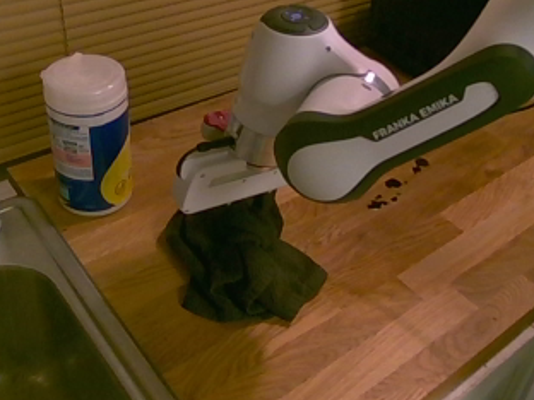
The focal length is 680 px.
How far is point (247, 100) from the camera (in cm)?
74.3
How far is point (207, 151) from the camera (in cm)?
76.5
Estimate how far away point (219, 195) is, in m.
0.810
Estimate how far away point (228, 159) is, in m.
0.778
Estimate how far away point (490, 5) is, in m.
0.596
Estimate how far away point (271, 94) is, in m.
0.716
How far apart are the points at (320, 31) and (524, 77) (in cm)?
21.4
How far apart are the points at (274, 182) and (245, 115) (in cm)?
13.4
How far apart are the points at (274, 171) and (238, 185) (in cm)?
5.0
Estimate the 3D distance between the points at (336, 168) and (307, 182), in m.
0.034
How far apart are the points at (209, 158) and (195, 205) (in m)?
0.067
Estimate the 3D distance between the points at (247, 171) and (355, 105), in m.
0.201
